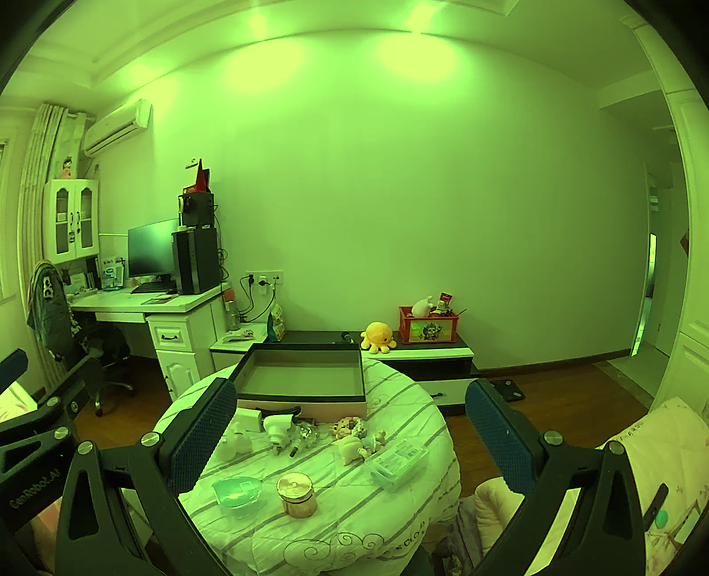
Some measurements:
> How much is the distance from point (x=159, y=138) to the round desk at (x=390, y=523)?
~2.44 metres
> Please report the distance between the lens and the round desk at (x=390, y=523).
~0.26 metres
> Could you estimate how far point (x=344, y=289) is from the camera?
~1.69 metres
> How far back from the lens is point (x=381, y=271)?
~1.65 metres
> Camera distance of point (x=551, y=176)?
~1.44 metres
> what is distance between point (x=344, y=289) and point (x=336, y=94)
~1.29 metres
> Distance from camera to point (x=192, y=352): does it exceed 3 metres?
Nope
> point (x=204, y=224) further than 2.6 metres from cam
Nope
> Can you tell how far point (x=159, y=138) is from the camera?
~1.42 metres
